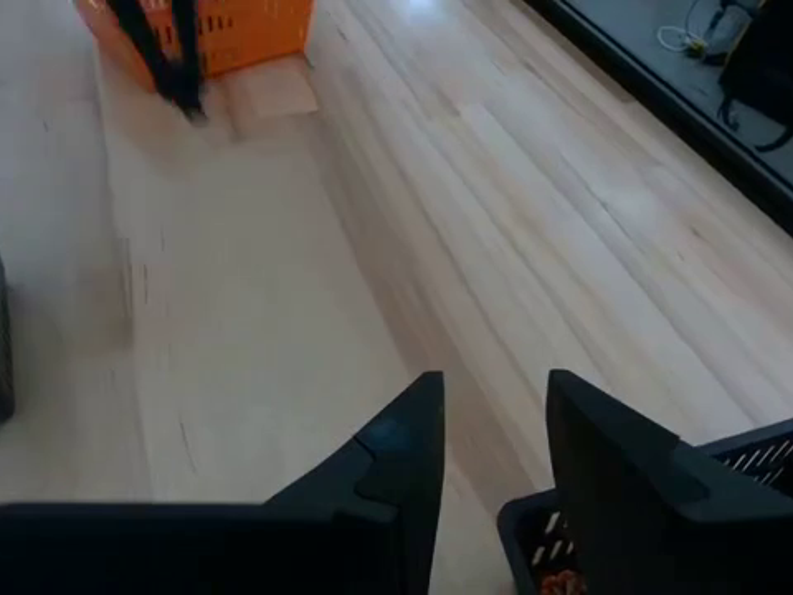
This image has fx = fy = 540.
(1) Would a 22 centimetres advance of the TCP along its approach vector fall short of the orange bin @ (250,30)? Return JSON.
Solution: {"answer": true}
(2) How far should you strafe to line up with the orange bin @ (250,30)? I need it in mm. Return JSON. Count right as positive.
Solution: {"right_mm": -145}
